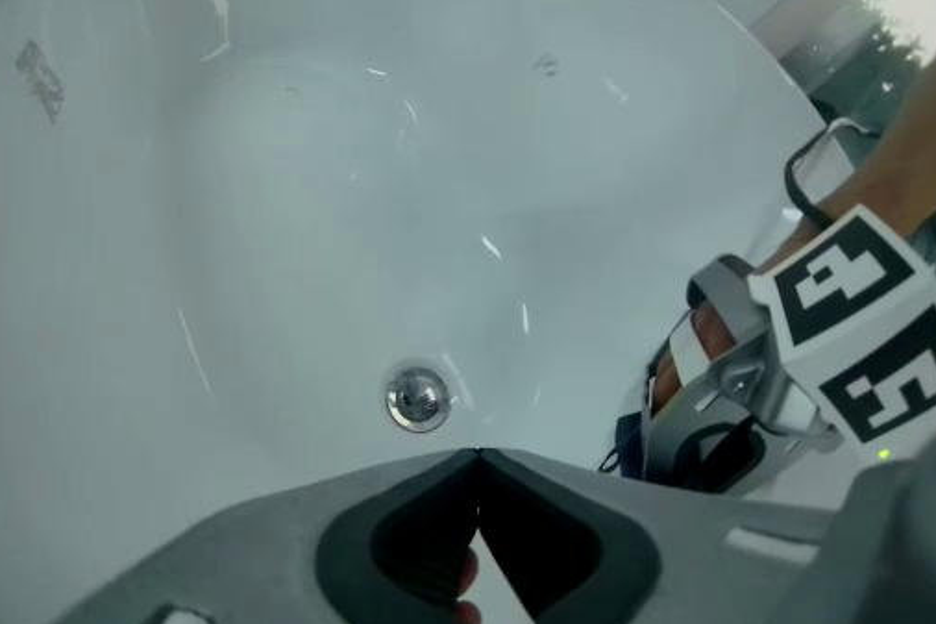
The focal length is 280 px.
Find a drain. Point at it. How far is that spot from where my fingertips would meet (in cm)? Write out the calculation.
Where the fingertips would meet: at (500, 448), depth: about 11.0 cm
Drain: at (415, 395), depth: about 29.1 cm
Forward = object depth - fingertip depth = 29.1 - 11.0 = 18.1 cm
Right of the fingertips: about -8.0 cm
Down from the fingertips: about 2.8 cm
Distance = sqrt(forward^2 + right^2 + down^2) = sqrt(18.1^2 + (-8.0)^2 + 2.8^2) = 20.0 cm
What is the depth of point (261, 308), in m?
0.25
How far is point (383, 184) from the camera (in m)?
0.34
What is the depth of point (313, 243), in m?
0.29
